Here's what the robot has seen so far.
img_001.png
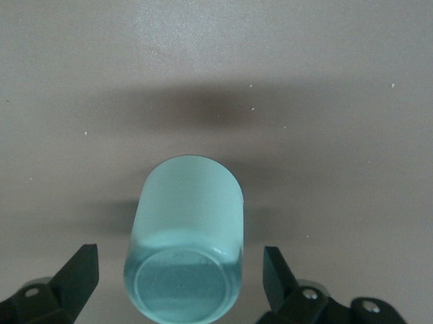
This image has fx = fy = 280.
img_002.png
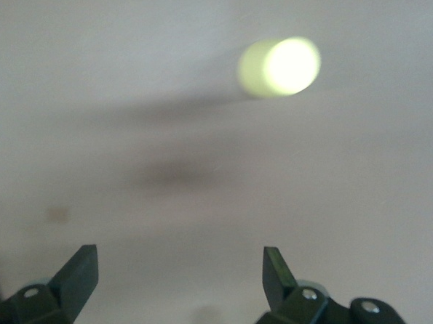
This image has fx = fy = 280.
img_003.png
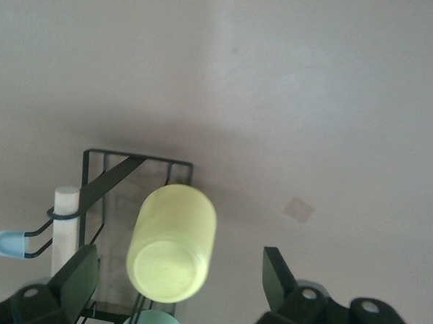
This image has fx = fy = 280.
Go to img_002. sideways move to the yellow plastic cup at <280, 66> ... 9.4 cm right
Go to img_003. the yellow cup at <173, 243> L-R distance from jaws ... 0.8 cm left
